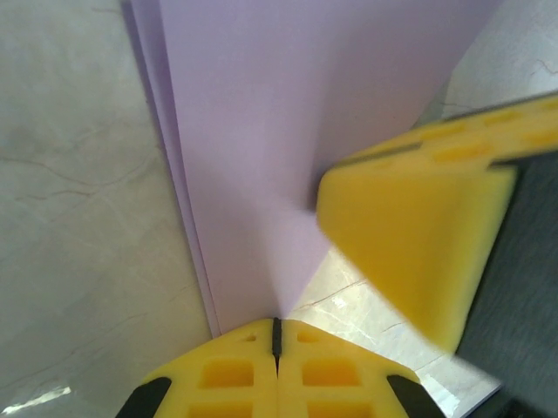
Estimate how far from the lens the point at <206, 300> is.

That's 7.7 cm.

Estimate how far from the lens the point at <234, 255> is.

That's 7.7 cm.

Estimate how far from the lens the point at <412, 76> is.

That's 8.6 cm.

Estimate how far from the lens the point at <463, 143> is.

That's 6.5 cm.

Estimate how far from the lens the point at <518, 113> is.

That's 7.4 cm.

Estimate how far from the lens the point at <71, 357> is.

That's 6.4 cm.

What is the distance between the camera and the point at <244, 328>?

8.3 cm or so.

